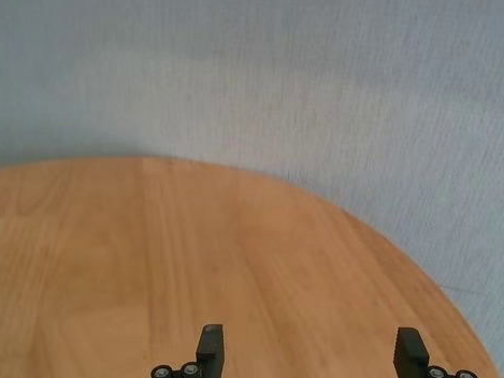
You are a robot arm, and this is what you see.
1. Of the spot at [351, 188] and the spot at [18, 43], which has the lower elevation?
the spot at [351, 188]
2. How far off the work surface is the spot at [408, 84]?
12.1 cm
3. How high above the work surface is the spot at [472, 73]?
13.8 cm
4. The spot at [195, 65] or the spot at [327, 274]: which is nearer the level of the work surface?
the spot at [327, 274]
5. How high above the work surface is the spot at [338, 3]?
18.2 cm
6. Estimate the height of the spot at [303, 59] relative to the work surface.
13.0 cm
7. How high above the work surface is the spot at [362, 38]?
15.6 cm
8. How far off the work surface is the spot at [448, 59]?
14.7 cm
